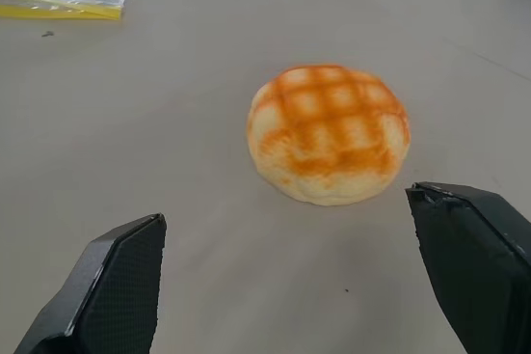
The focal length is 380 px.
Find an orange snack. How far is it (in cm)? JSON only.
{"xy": [329, 130], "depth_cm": 18.0}
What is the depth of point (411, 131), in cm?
23.8
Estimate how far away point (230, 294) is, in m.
0.168
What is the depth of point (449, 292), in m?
0.080
